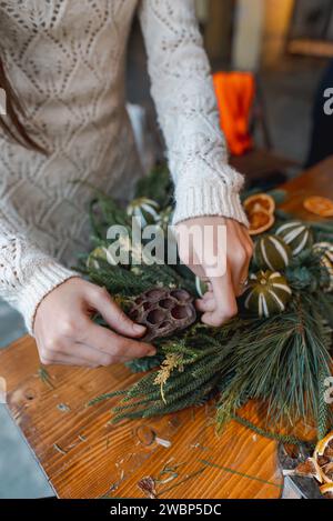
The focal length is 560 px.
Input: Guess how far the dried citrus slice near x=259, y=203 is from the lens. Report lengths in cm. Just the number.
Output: 86.4
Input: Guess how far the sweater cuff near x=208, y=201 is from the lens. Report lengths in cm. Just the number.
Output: 66.4
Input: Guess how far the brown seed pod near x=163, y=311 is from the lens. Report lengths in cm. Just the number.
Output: 65.3
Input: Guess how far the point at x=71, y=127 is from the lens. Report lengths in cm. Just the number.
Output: 88.2
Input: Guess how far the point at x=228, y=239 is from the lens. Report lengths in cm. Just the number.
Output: 64.5
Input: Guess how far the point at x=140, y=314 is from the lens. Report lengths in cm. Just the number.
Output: 64.7
